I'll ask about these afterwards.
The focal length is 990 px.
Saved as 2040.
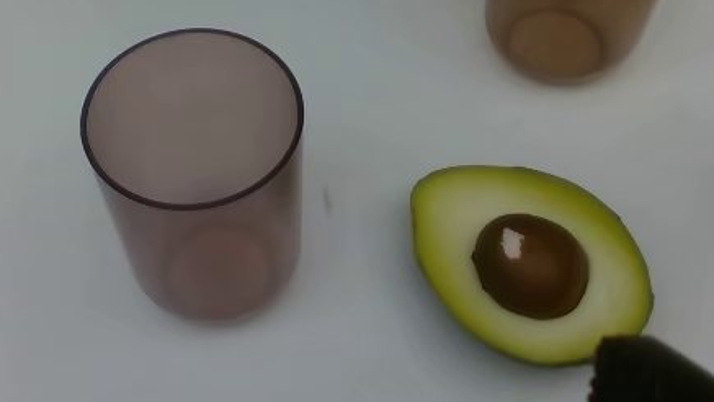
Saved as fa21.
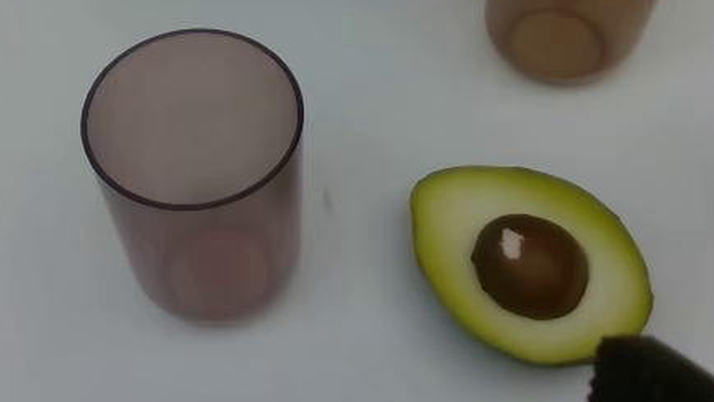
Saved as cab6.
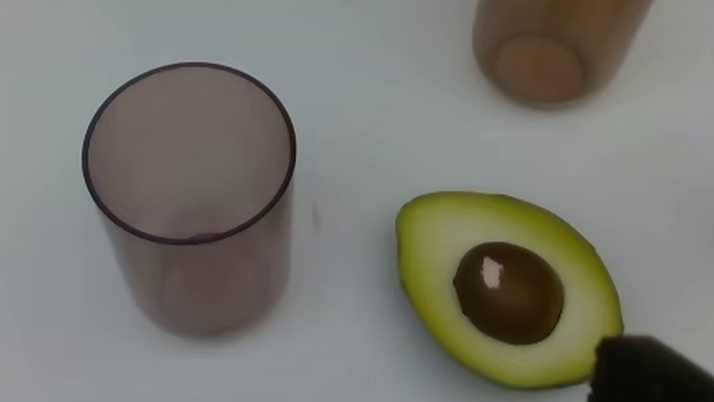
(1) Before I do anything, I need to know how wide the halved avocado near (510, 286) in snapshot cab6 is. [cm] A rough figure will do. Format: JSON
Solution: {"answer_cm": 7}
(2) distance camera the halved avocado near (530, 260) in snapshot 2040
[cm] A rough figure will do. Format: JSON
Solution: {"answer_cm": 34}
